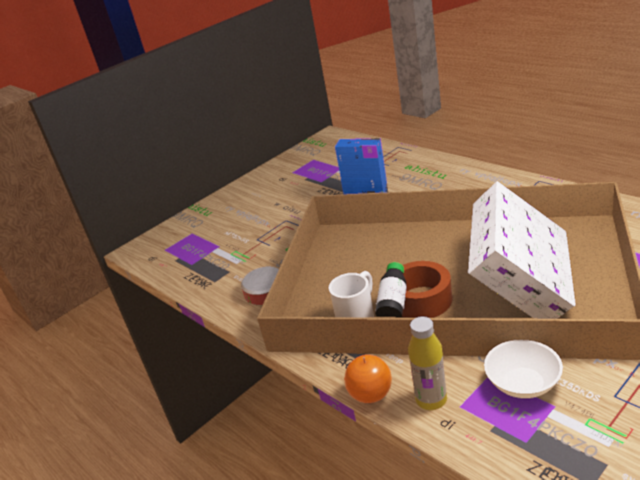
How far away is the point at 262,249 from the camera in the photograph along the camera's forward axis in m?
1.436

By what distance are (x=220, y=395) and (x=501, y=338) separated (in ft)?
3.595

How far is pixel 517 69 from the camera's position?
370.4 centimetres

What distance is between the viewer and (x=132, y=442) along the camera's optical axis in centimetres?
190.3

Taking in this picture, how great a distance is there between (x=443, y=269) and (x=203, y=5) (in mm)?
3553

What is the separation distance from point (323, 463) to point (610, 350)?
93.5 centimetres

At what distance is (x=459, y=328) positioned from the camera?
40.72 inches

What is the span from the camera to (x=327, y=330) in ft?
3.604

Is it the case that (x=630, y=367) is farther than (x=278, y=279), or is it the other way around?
(x=278, y=279)

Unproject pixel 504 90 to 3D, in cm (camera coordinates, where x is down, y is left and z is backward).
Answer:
(-77.7, -95.9, -349.6)

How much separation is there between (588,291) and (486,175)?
463 mm

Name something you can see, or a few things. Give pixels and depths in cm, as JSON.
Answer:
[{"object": "can", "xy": [258, 284], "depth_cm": 126.9}, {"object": "box", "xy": [520, 254], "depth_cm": 105.4}]

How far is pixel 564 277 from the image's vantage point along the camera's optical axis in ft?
3.570

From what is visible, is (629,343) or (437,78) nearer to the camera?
(629,343)

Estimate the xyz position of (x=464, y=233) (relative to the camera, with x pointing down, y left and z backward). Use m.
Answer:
(-0.013, -0.289, -1.344)

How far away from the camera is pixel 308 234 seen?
139.1cm

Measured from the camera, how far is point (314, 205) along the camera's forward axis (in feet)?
4.716

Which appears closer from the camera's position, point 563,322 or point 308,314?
point 563,322
